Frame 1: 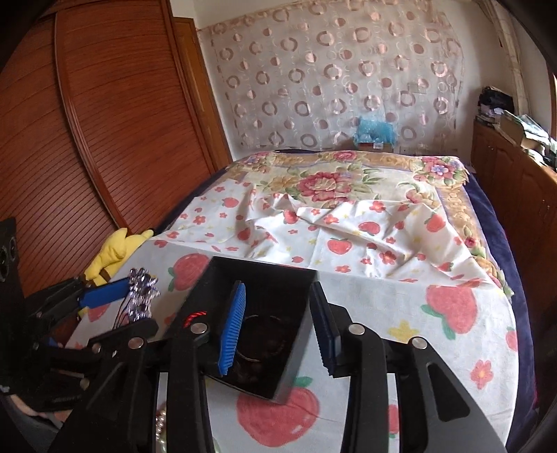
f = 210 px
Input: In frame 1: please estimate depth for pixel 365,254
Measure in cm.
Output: About 59.9 cm.
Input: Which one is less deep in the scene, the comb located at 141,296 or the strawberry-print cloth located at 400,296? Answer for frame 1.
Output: Closer: the comb
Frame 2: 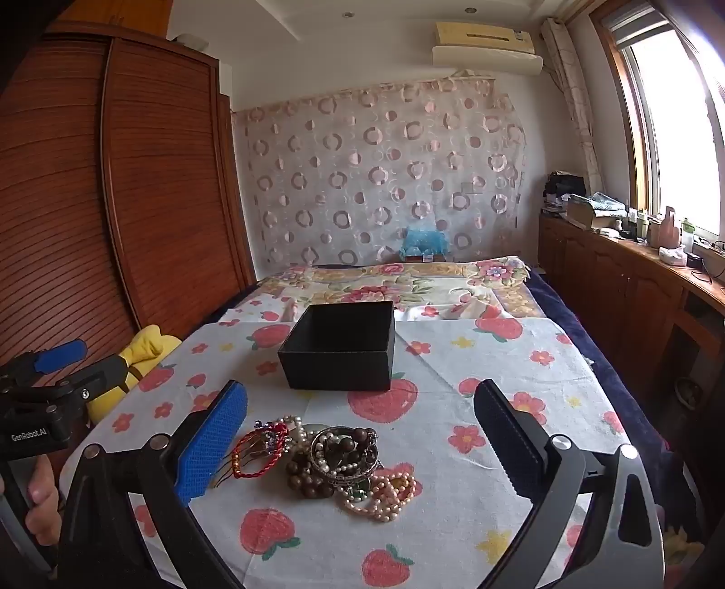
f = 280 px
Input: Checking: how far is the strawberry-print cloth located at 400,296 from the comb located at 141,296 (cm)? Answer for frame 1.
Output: It comes to 25.5 cm.
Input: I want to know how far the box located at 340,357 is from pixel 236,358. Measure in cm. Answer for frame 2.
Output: It comes to 21.0 cm.
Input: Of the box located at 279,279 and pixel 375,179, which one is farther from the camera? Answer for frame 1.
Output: My answer is pixel 375,179.
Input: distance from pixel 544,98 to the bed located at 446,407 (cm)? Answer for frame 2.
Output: Roughly 249.7 cm in a straight line.
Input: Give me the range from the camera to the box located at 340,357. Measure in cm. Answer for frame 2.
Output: Roughly 29.5 cm from the viewpoint.
